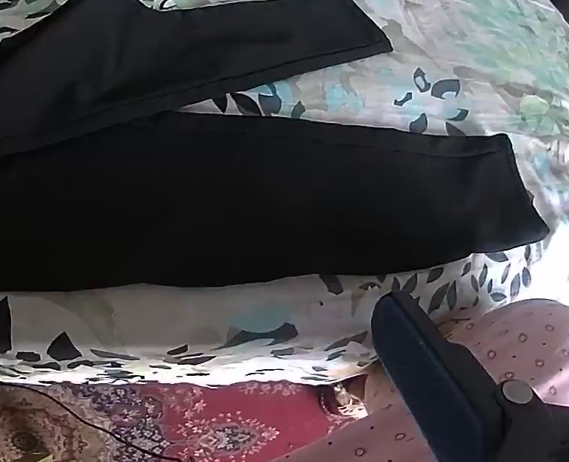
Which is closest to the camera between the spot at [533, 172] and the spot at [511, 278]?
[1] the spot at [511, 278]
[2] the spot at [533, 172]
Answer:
1
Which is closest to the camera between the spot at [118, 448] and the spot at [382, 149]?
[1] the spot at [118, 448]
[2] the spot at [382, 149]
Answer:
2
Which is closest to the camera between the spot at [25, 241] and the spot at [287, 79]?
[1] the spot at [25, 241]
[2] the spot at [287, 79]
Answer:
1
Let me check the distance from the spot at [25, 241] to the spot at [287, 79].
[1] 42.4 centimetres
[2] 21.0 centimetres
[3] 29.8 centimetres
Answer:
3
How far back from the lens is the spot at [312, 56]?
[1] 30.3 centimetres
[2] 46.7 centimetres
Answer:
2
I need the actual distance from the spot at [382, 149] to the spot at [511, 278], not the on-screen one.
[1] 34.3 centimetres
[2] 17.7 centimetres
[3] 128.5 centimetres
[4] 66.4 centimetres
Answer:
2
